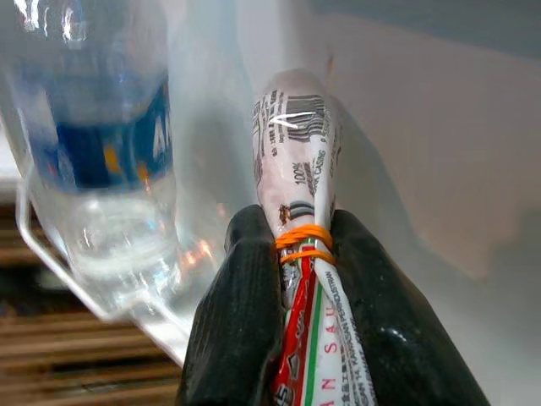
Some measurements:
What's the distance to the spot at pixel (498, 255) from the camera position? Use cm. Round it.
Approximately 11 cm.
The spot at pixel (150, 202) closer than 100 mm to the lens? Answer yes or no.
no
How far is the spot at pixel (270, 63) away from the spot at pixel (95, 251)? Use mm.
Just about 131 mm.
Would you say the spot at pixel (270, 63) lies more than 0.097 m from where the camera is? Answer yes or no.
yes
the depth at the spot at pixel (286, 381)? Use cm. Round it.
It's 6 cm away.
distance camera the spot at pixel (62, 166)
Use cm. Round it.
Around 14 cm.
